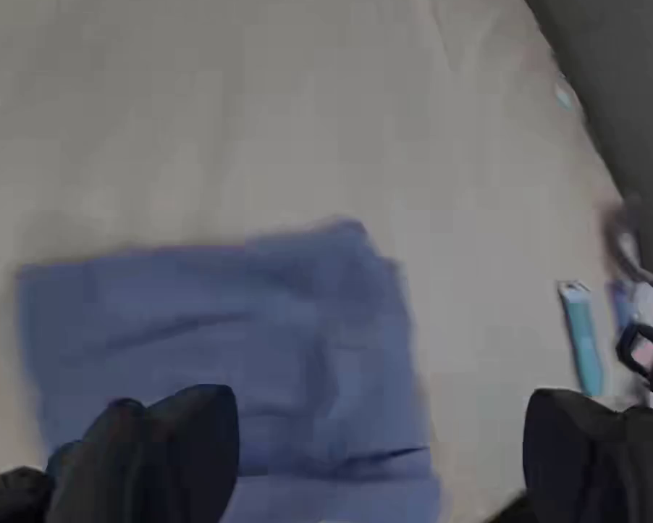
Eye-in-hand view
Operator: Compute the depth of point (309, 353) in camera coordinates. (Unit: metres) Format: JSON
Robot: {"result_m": 0.284}
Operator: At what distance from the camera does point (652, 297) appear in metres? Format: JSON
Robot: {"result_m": 0.655}
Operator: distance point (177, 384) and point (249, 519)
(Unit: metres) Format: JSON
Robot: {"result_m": 0.098}
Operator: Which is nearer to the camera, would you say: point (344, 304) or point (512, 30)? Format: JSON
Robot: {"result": "point (344, 304)"}
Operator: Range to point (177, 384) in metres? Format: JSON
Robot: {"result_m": 0.230}
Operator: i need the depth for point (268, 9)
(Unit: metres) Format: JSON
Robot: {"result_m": 0.352}
